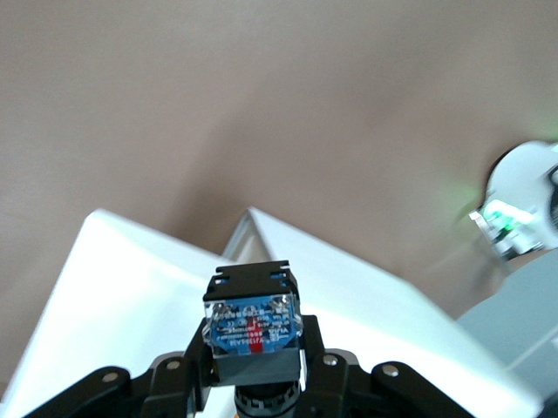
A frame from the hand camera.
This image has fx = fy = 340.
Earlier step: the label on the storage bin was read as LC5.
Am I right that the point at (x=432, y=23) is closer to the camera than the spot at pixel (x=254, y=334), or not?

no

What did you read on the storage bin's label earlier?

It read LC5.

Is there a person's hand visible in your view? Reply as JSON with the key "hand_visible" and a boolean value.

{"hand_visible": false}

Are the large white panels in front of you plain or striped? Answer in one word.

Plain

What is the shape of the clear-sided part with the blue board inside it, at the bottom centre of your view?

It is roughly box-shaped.

